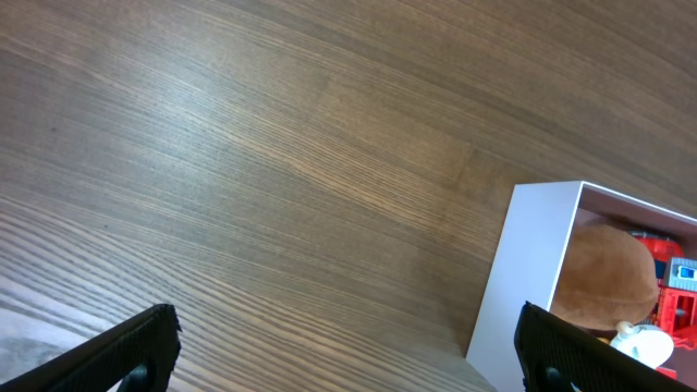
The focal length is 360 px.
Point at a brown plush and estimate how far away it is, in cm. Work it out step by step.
Location: (606, 295)
Edges: (597, 329), (623, 232)
Size in the image = sqrt((623 - 597)**2 + (329 - 232)**2) = 100 px
Actual size ~ 8.9 cm
Distance from the camera = focal length * actual size / size in the image = 360 * 8.9 / 100 = 32.0 cm
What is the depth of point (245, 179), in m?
0.34
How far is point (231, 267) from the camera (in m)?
0.33
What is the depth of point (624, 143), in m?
0.39
